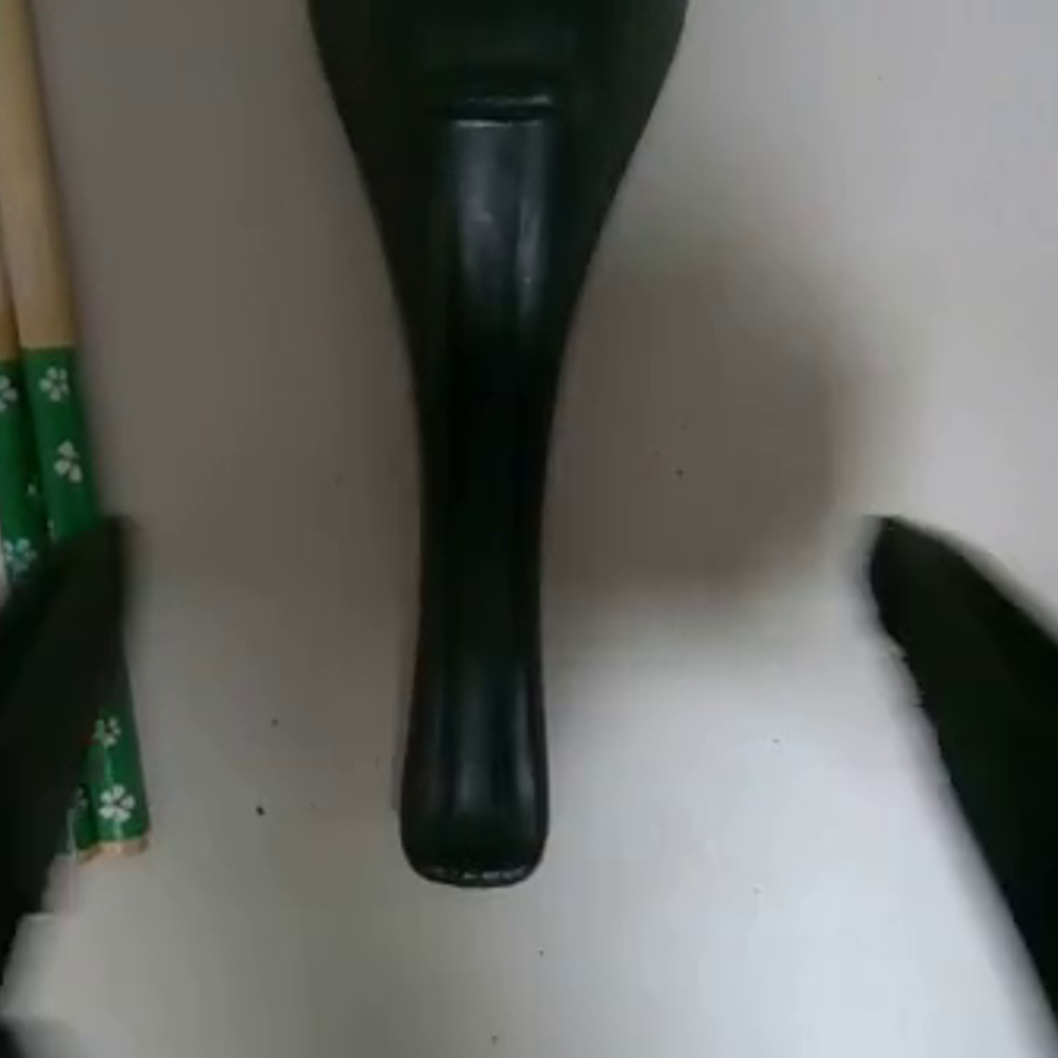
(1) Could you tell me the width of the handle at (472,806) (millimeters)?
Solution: Roughly 17 mm.
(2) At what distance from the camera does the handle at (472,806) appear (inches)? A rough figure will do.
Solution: Roughly 6 in.
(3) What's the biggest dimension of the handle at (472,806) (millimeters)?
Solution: Roughly 106 mm.
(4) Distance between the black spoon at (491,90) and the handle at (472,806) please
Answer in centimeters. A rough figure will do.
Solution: Roughly 10 cm.
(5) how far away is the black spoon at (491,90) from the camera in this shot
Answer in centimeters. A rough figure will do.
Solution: Roughly 12 cm.
